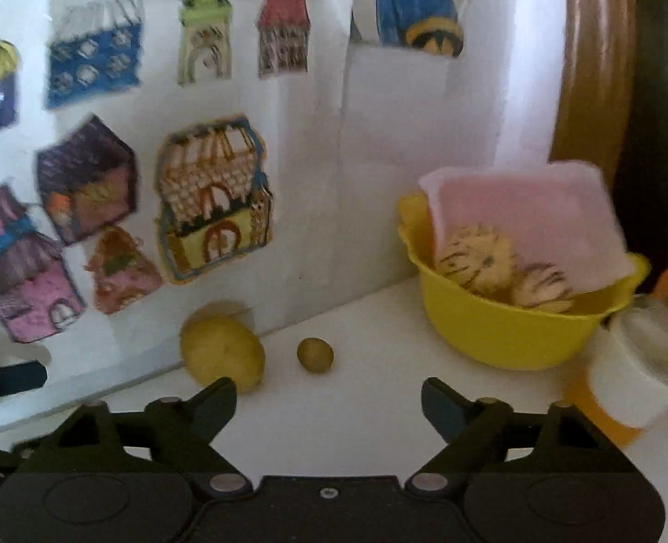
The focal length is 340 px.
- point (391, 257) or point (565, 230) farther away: point (391, 257)
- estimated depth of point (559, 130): 0.275 metres
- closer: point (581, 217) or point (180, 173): point (180, 173)
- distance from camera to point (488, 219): 0.228 metres
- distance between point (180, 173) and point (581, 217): 0.287 metres
